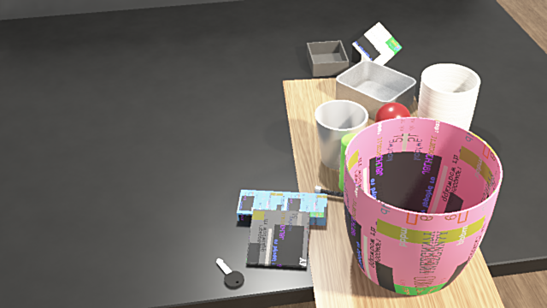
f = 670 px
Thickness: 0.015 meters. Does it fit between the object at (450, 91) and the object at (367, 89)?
Yes.
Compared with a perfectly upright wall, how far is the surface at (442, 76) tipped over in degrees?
0 degrees.
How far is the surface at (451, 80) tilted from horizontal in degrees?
89 degrees.
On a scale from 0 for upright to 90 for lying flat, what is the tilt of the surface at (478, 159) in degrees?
1 degree.
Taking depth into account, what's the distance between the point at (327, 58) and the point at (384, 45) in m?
0.112 meters.
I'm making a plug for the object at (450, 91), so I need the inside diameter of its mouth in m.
0.082 meters.
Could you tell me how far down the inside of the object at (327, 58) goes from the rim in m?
0.025 meters.
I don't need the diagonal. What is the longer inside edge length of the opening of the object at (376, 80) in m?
0.106 meters.
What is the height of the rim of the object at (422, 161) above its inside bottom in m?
0.151 meters.
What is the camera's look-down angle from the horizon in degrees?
38 degrees.
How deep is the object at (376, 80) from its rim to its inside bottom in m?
0.037 meters.
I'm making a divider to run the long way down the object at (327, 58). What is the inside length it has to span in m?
0.074 meters.
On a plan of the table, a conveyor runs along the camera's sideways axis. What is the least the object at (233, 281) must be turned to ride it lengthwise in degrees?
56 degrees.
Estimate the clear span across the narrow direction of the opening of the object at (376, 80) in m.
0.088 meters.
